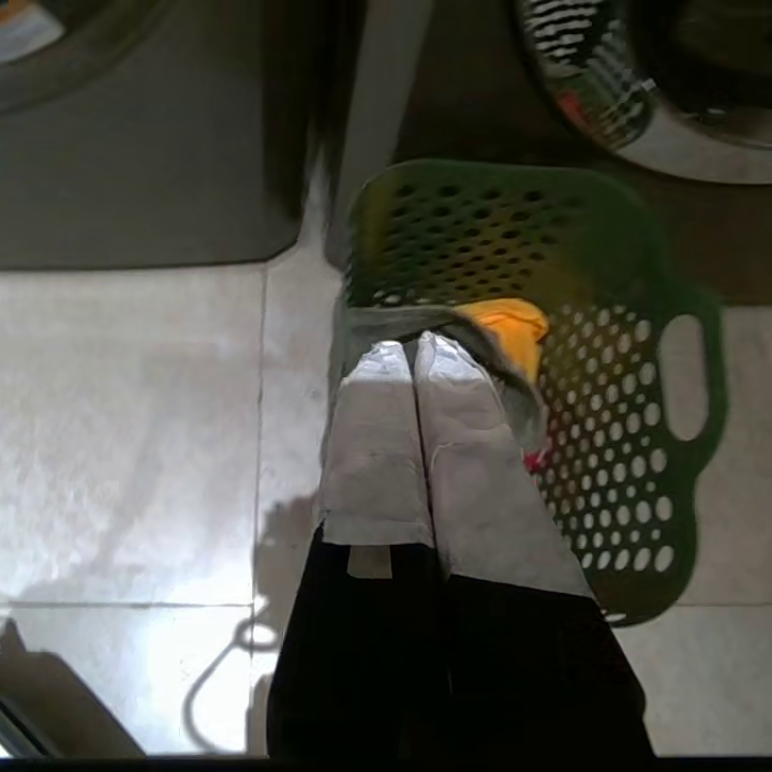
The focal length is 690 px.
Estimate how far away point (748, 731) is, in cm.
76.3
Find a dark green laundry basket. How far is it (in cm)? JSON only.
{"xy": [473, 232], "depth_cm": 67.1}
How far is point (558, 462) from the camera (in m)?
0.723
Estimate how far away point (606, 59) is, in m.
0.477
